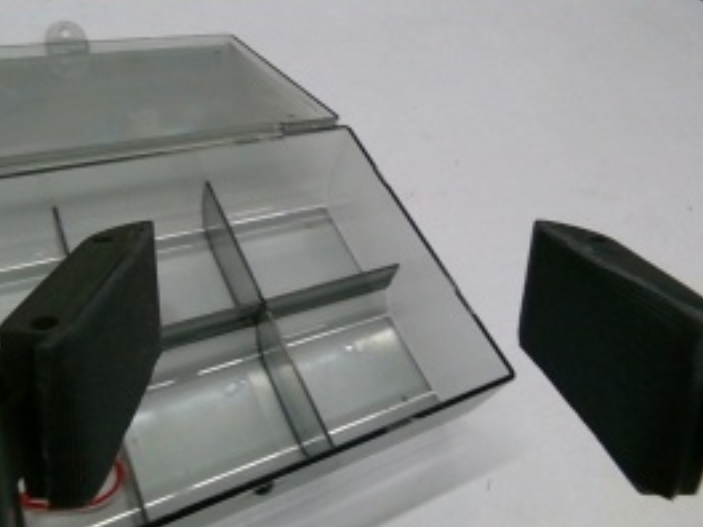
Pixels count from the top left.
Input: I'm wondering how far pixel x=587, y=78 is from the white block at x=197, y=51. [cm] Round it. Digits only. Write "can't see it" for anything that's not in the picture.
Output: can't see it
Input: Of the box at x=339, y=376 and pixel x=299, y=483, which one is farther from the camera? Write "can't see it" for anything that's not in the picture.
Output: box at x=339, y=376
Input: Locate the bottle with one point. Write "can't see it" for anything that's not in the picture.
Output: can't see it
